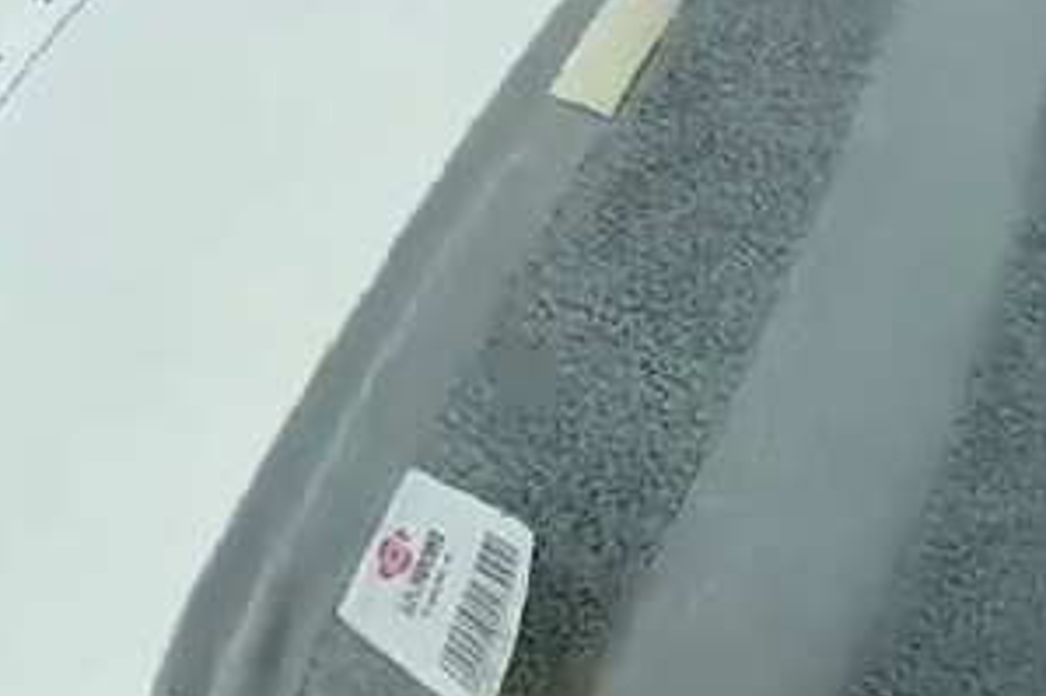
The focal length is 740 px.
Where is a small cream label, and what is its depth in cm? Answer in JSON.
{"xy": [613, 47], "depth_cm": 15.9}
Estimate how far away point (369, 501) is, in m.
0.13
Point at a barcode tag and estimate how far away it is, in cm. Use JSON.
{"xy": [435, 596], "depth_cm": 12.0}
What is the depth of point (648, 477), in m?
0.13
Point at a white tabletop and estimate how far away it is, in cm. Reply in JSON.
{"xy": [22, 368], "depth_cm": 15.0}
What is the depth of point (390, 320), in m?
0.14
